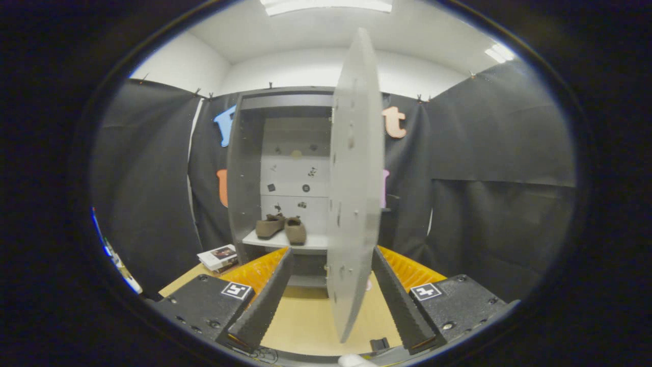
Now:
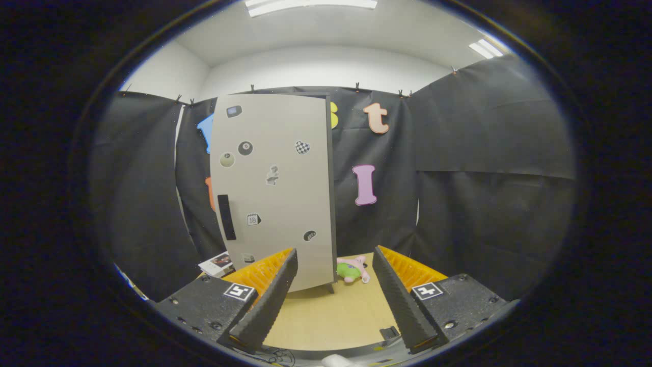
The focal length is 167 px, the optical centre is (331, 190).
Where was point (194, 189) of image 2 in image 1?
[205, 180]
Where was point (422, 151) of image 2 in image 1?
[439, 158]
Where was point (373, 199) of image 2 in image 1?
[385, 205]
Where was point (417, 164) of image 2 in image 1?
[433, 172]
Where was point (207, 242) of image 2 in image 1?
[211, 233]
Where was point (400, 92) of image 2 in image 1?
[419, 96]
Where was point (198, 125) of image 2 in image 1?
[215, 118]
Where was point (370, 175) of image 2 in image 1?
[383, 180]
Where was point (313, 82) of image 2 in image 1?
[331, 83]
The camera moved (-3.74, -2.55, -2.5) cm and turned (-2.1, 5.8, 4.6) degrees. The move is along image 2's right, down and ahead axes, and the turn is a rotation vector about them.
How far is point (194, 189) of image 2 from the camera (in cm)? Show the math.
Match in image 1: (205, 180)
Lens distortion: too large to triangulate
Depth ≈ 88.9 cm
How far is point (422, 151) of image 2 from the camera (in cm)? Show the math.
Match in image 1: (439, 158)
Lens distortion: too large to triangulate
Depth ≈ 109.6 cm
